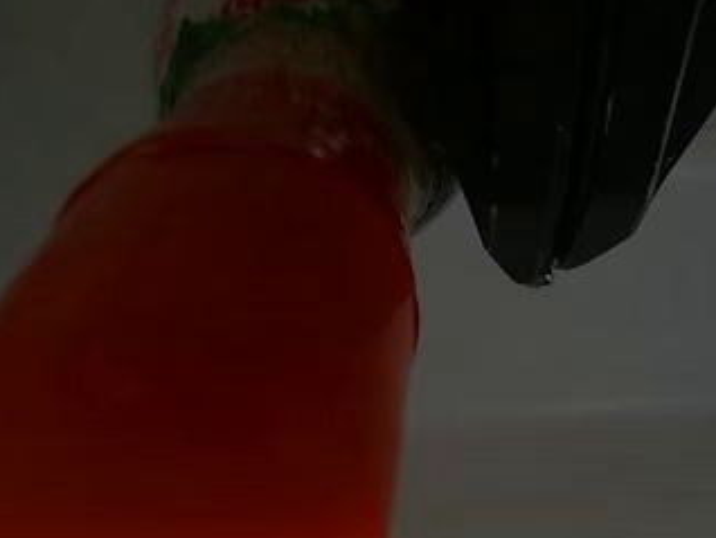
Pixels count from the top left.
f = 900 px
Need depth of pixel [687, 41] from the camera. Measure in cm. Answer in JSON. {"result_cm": 6.8}
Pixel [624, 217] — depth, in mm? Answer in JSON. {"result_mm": 81}
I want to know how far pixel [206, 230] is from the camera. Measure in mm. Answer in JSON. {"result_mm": 64}
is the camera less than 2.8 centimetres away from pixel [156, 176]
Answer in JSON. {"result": false}
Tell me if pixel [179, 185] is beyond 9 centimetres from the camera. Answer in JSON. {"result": false}
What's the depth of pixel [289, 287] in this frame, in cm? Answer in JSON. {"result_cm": 6.2}
